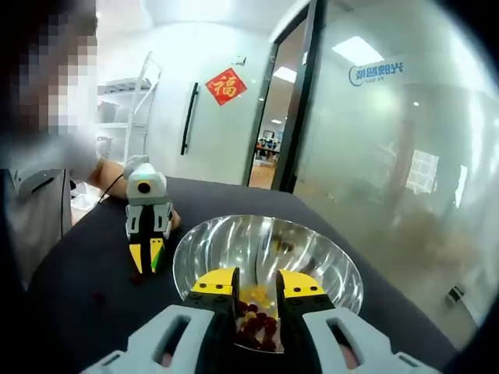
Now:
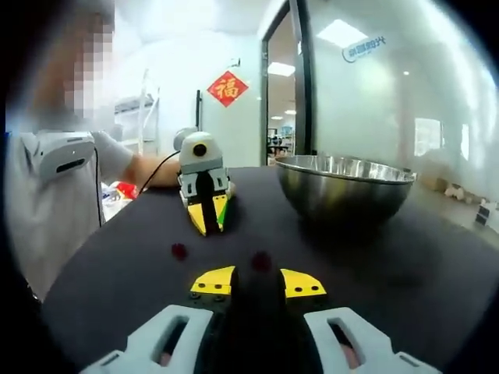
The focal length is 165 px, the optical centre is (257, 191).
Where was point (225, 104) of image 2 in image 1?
[220, 103]
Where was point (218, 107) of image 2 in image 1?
[213, 104]
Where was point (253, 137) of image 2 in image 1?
[241, 141]
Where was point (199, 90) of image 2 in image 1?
[197, 83]
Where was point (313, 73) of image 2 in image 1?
[313, 88]
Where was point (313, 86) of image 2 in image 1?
[309, 102]
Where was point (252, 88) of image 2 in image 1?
[251, 90]
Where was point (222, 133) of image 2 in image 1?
[211, 131]
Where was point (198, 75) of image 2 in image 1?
[201, 67]
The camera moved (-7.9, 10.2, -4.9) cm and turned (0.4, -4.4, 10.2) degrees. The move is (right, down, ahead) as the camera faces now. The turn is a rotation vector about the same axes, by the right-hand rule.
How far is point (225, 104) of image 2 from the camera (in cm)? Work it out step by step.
In image 1: (220, 103)
Lens distortion: too large to triangulate
Depth by eye ≈ 163.1 cm
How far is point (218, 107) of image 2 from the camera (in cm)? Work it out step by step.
In image 1: (213, 104)
Lens distortion: too large to triangulate
Depth by eye ≈ 163.2 cm
